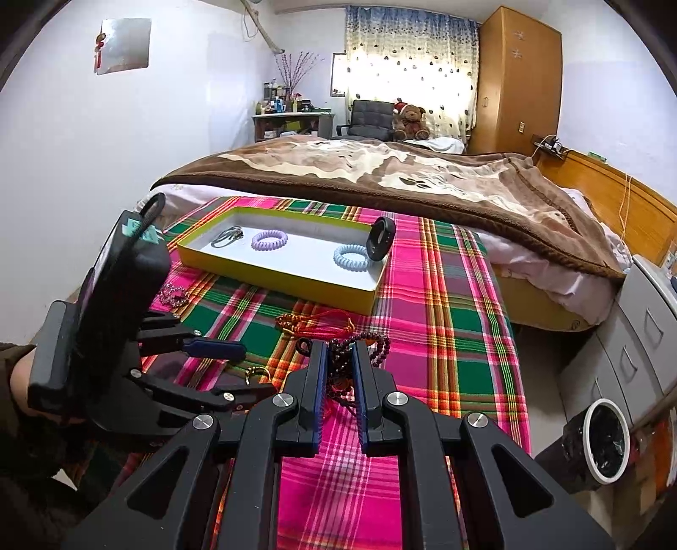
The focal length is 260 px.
Compute the norm of the vector from point <308, 235> to point <364, 149>. Use centimeters.
Answer:
Roughly 121.0 centimetres
Need the closer of point <135, 158> and point <151, 349> to the camera.
Answer:
Point <151, 349>
What distance separates point <437, 302> from point <151, 349> in centimeters?
Answer:
Roughly 28.9 centimetres
Could you estimate how far point <326, 428> is from the camera in centimeters?
Answer:
Roughly 17.2 centimetres
how far away is point <437, 302> from the camera in this shot
Use centimeters.
Answer:
Roughly 28.7 centimetres
Any idea how far point <326, 428> is from point <482, 297> in centimeters?
Answer:
Roughly 24.6 centimetres
Depth estimate for point <364, 149>, please. Use centimeters.
Answer:
Roughly 136.1 centimetres
